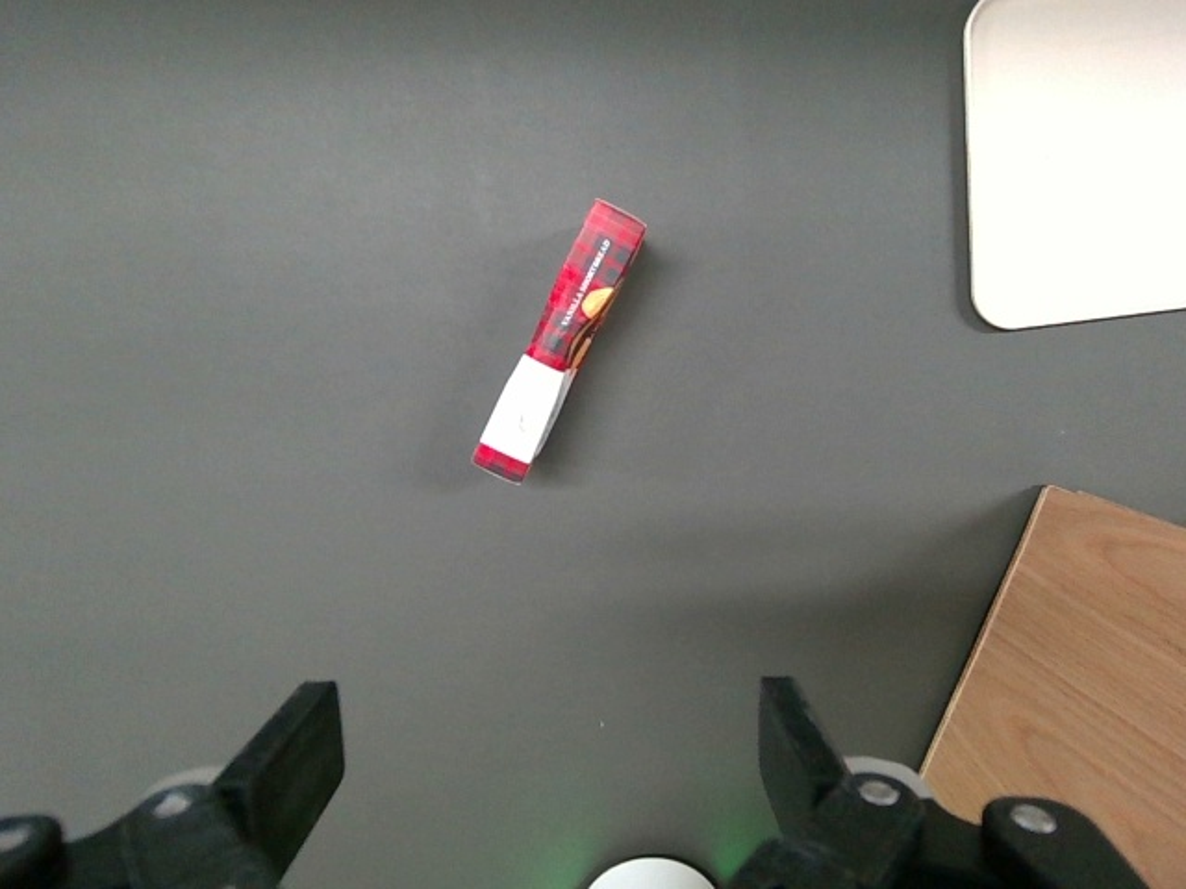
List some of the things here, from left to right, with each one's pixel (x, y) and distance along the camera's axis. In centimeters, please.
- red and white box: [592, 275], 50.4 cm
- white tray: [1077, 108], 57.2 cm

